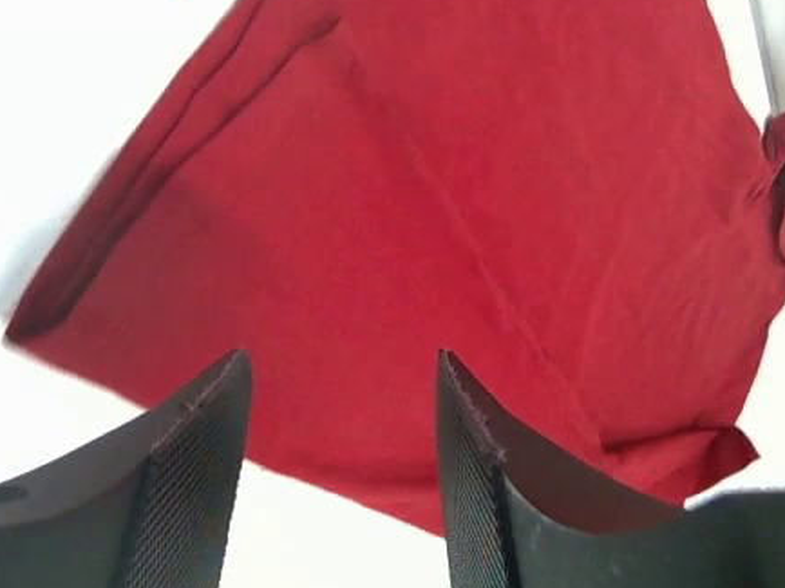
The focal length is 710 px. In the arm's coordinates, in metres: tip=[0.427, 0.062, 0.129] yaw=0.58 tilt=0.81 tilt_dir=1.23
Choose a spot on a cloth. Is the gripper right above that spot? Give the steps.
Cloth: at (462, 131)
Going straight down, the gripper lands at: (118, 218)
Gap right in the image: about 0.160 m
Gap up in the image: about 0.007 m
Image right, in the arm's axes = (cos(yaw), sin(yaw)) = (cos(0.58), sin(0.58)) = (0.836, 0.548)
Image up, in the arm's axes = (-sin(yaw), cos(yaw)) = (-0.548, 0.836)
Move = gap right * image right + gap up * image up = 0.160 * (0.836, 0.548) + 0.007 * (-0.548, 0.836) = (0.130, 0.094) m
Goal = tip + move = (0.427, 0.062) + (0.130, 0.094) = (0.557, 0.156) m
Length of the move = sqrt(0.130^2 + 0.094^2) = 0.160 m
Lined up (within 0.02 m)? 0.160 >= 0.02, so no
